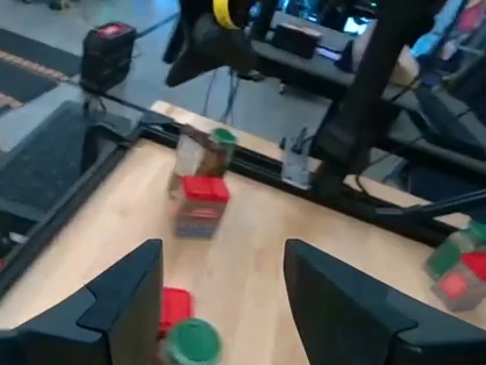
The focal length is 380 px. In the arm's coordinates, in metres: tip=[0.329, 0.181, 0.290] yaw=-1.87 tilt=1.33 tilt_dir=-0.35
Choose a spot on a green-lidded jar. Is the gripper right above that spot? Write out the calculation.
Green-lidded jar: at (192, 348)
Going straight down, the gripper lands: below the image
Gap right in the image ≈ 0.034 m
Gap up in the image ≈ 0.096 m
Image right, in the arm's axes = (cos(yaw), sin(yaw)) = (cos(-1.87), sin(-1.87)) = (-0.295, -0.956)
Image up, in the arm's axes = (-sin(yaw), cos(yaw)) = (0.956, -0.295)
Move = gap right × image right + gap up × image up = 0.034 × (-0.295, -0.956) + 0.096 × (0.956, -0.295) = (0.082, -0.061) m
New position = tip + move = (0.329, 0.181) + (0.082, -0.061) = (0.411, 0.120) m
Length of the move = √(0.082² + (-0.061)²) = 0.102 m
Lined up (within 0.02 m)? 0.102 ≥ 0.02, so no
